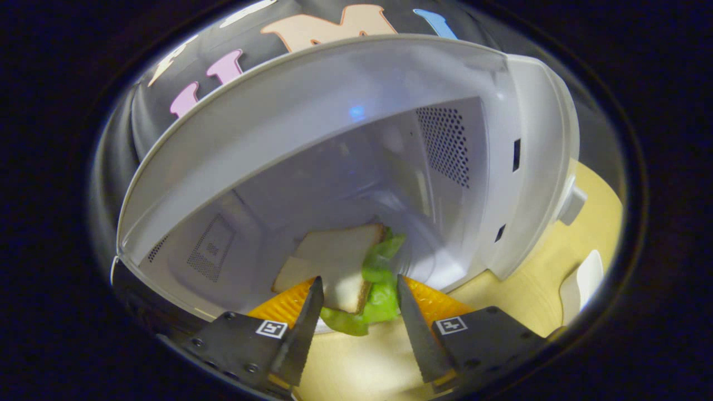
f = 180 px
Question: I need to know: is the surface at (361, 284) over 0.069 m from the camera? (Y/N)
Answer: Y

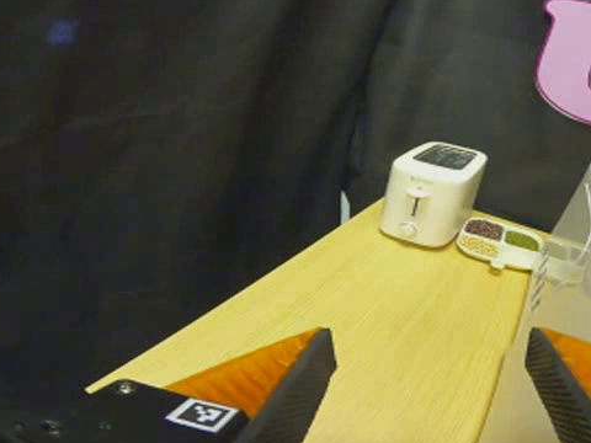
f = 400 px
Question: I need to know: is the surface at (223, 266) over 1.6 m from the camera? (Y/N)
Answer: N

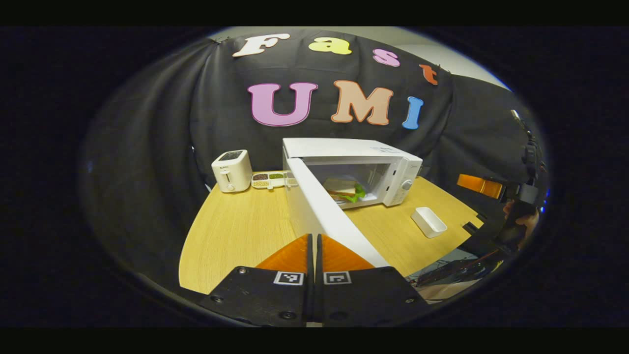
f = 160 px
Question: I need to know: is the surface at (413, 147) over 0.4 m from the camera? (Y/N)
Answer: Y

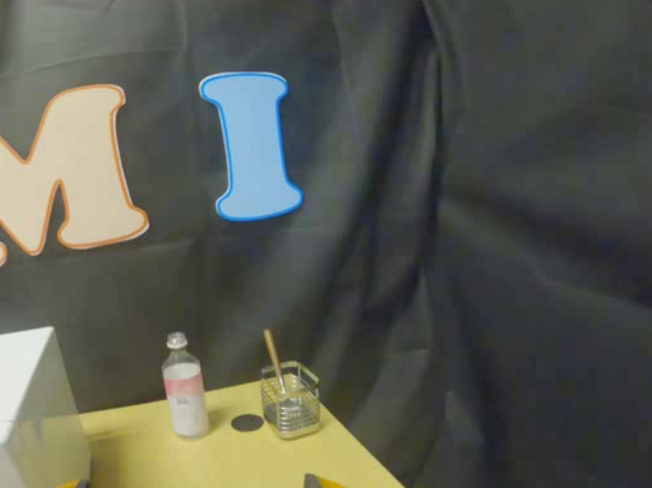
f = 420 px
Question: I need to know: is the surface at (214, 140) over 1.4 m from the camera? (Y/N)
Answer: N

